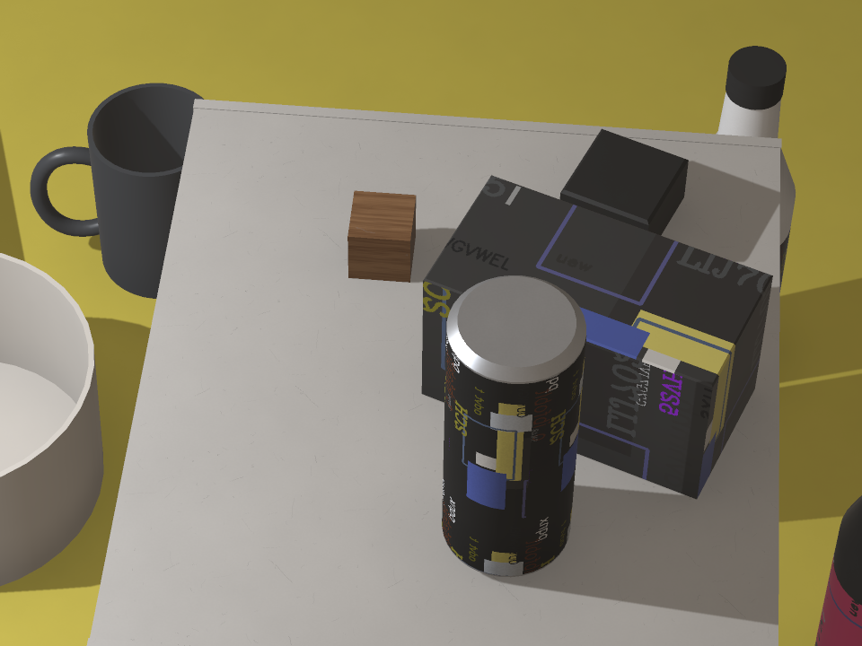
Q1. ok so the box at (639, 321) and the mug at (124, 196), which one is further away from the camera in this shot
A1. mug

Q2. I want to know how far the surface at (241, 85) is from the camera. In feet, please. Roughly is fine. Just the number.
A2. 6

Q3. Between the block at (628, 182) and the can at (511, 423), which is nearer the lens?
A3. can

